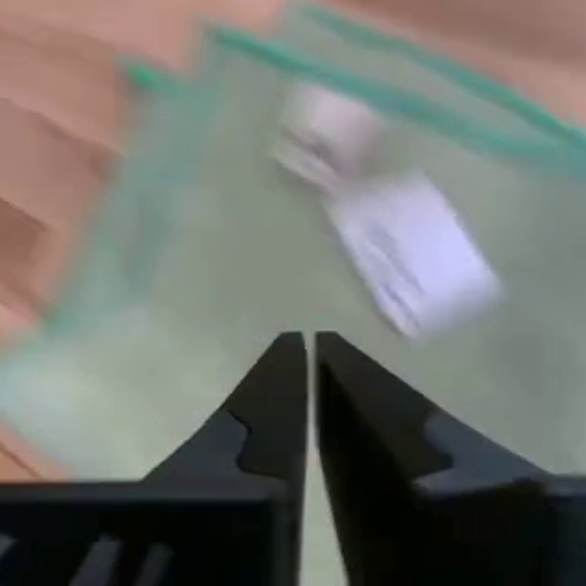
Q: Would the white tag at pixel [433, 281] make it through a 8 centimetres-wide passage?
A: yes
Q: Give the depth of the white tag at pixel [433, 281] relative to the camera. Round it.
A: 21 centimetres
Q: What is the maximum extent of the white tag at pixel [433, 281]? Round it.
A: 6 centimetres
